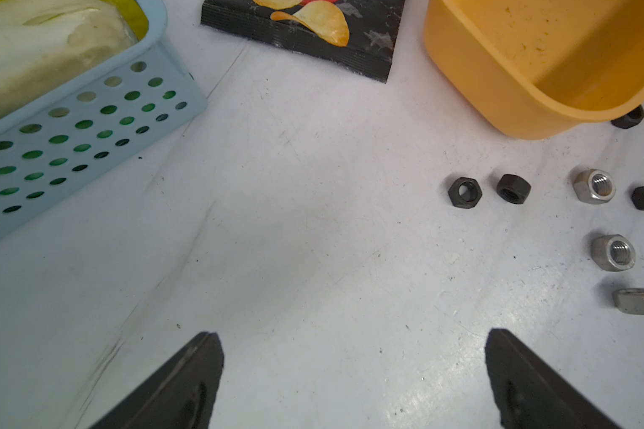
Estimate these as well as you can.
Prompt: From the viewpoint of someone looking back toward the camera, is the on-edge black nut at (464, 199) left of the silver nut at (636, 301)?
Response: No

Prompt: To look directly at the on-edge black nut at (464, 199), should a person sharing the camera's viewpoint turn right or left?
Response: Right

